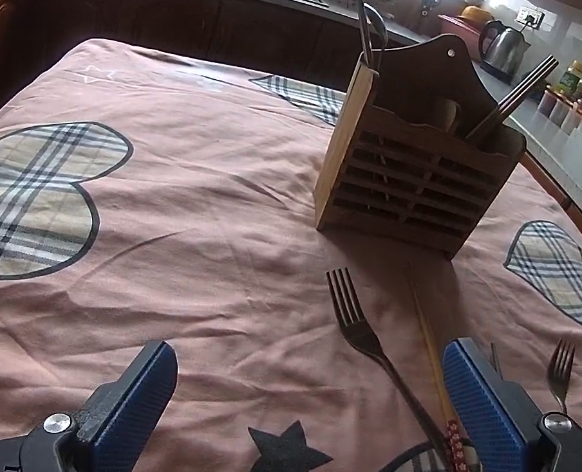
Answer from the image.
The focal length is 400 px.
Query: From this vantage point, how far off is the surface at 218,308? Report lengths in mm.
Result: About 241 mm
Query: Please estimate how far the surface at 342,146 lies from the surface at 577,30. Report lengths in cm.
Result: About 152 cm
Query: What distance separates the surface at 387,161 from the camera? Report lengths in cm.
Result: About 30 cm
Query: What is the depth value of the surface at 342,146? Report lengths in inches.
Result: About 12 in
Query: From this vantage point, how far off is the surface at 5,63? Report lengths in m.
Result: About 1.02 m
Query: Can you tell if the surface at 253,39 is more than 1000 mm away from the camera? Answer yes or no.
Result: Yes
